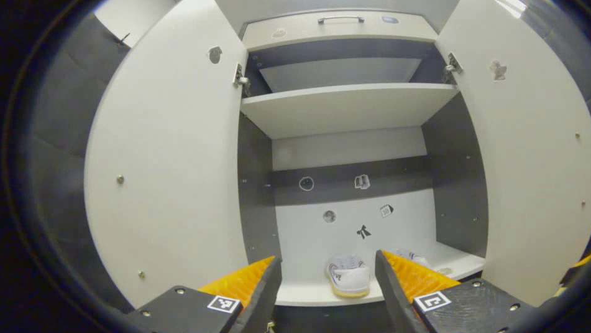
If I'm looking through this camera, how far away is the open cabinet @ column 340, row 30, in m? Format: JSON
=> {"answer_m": 0.380}
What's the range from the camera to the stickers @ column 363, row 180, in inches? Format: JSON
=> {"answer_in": 23.0}
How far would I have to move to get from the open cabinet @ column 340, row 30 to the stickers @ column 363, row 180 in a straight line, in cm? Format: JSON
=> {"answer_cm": 49.5}
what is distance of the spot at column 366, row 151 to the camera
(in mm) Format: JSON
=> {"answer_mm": 595}
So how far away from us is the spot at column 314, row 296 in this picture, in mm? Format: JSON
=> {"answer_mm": 337}
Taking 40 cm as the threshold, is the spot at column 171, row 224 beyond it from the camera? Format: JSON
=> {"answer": false}
